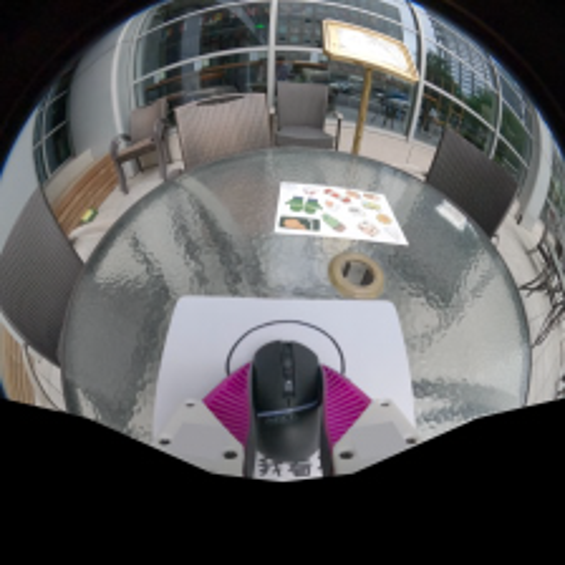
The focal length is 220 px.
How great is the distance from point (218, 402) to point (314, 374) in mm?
66

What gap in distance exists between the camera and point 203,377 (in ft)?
0.65

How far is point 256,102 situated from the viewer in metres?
0.88

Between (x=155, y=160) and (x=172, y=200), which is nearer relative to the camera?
(x=172, y=200)

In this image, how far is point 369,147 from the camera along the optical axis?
7.320ft

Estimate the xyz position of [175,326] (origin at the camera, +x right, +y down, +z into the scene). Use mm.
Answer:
(-124, 52, 229)

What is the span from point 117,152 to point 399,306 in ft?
8.70

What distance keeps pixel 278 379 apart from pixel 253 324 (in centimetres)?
11.0

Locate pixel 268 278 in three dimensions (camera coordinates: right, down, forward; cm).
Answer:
(-1.8, -0.4, 27.1)

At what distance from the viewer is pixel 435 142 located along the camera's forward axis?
6.922 ft

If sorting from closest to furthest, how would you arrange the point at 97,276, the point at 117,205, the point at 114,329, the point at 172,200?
1. the point at 114,329
2. the point at 97,276
3. the point at 172,200
4. the point at 117,205

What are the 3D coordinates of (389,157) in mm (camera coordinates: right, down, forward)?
(1402, -1631, 2310)

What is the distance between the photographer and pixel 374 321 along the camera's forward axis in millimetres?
235

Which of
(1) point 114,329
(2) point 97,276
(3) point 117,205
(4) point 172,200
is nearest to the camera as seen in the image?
(1) point 114,329

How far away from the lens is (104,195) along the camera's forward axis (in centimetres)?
186.8

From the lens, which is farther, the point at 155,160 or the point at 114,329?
the point at 155,160

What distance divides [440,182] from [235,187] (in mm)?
1053

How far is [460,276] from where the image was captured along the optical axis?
11.09 inches

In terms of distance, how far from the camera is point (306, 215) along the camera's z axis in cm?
34.5

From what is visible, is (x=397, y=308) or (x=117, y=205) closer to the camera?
(x=397, y=308)

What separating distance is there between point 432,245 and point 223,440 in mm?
401

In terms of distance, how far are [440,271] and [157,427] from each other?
1.420ft

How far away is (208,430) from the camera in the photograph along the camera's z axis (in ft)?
0.24
